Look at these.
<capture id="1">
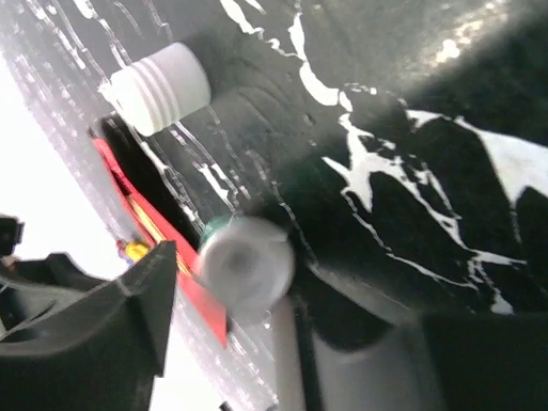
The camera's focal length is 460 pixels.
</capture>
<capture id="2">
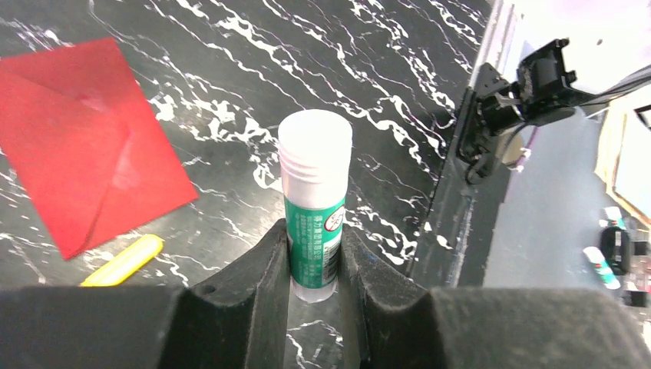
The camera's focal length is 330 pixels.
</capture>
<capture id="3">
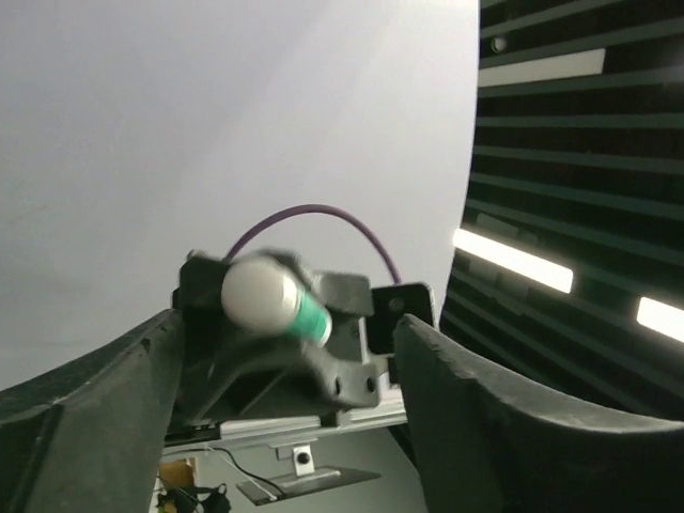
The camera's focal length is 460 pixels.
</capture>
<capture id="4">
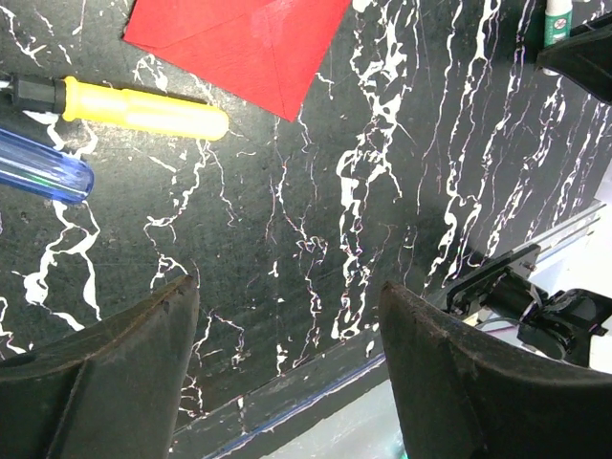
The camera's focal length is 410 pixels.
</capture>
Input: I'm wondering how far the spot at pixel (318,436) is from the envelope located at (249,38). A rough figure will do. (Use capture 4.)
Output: I'd say 0.46 metres.
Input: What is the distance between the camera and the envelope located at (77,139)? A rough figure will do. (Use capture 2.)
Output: Looks like 0.27 metres.
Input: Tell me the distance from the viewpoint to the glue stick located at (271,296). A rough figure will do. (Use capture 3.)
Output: Depth: 0.14 metres.
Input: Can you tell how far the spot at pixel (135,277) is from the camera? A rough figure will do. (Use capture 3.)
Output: Roughly 0.75 metres from the viewpoint.
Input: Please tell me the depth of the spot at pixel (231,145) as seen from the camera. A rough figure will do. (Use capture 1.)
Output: Depth: 0.14 metres.
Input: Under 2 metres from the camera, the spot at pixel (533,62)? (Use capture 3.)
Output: No.
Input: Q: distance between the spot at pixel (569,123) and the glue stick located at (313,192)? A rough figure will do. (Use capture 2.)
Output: About 0.77 metres.
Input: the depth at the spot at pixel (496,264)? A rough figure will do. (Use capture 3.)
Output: Close to 2.81 metres.
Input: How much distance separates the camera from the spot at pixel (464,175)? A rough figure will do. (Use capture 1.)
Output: It's about 0.07 metres away.
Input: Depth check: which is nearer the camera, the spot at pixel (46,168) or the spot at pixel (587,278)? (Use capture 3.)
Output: The spot at pixel (46,168), by the look of it.
